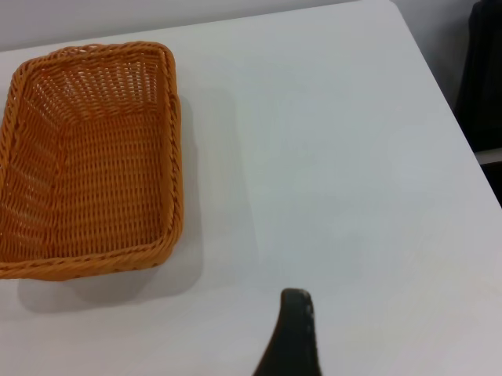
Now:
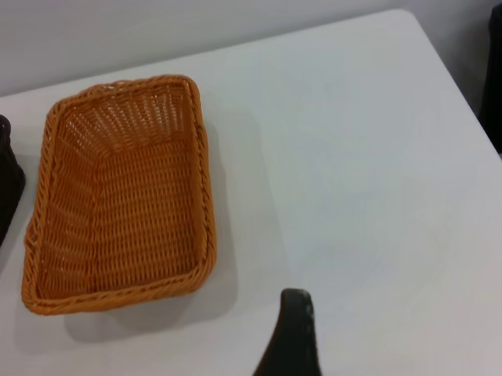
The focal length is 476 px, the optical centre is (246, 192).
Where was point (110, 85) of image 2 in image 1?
[82, 49]
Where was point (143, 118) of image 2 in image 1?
[114, 86]
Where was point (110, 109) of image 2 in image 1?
[80, 73]
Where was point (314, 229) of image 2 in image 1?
[284, 210]
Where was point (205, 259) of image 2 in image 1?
[170, 230]
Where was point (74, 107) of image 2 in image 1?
[42, 69]
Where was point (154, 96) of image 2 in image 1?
[128, 63]
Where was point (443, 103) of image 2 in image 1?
[420, 93]
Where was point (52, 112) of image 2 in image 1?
[19, 72]
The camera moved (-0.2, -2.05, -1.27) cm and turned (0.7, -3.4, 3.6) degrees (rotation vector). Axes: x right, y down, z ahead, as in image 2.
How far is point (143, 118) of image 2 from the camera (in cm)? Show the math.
Match in image 1: (114, 86)
Lens distortion: small
Without the rotation = (114, 86) rotated by (-0.7, 3.4, -3.6) degrees = (138, 101)
Shift in y = 101 - 118 = -17 px
Pixels from centre = 101 - 192 = -91 px
Depth = (focal length * move down - pixels from centre * move ahead) / shift = (476 * (-2.05) - (-91) * (-1.27)) / (-17) = (-975.8 - 115.57) / (-17) = -1091.37 / (-17) = 64.2 cm
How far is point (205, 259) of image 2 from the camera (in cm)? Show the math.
Match in image 1: (170, 230)
Lens distortion: small
Without the rotation = (170, 230) rotated by (-0.7, 3.4, -3.6) degrees = (201, 239)
Shift in y = 239 - 259 = -20 px
Pixels from centre = 239 - 192 = 47 px
Depth = (focal length * move down - pixels from centre * move ahead) / shift = (476 * (-2.05) - 47 * (-1.27)) / (-20) = (-975.8 - (-59.69)) / (-20) = -916.11 / (-20) = 45.8 cm
